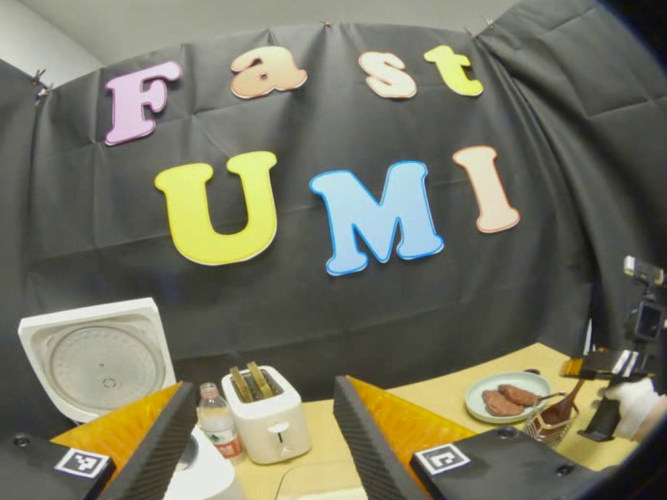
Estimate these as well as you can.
Q: Of the surface at [141, 189] and the small bottle at [220, 420], which is a longer way from the camera?
A: the surface at [141, 189]
Q: Of the white toaster at [273, 405] and the surface at [63, 101], which is a longer way from the camera?
A: the surface at [63, 101]
Q: Of the surface at [25, 315] and the surface at [138, 395], which is a longer way from the camera?
A: the surface at [25, 315]
Q: Please report the distance between the lens and the surface at [409, 182]. Roughly is fine.
A: 88 centimetres
Q: Could you estimate how far the surface at [246, 218] is from the camera? Roughly is fine.
A: 83 centimetres
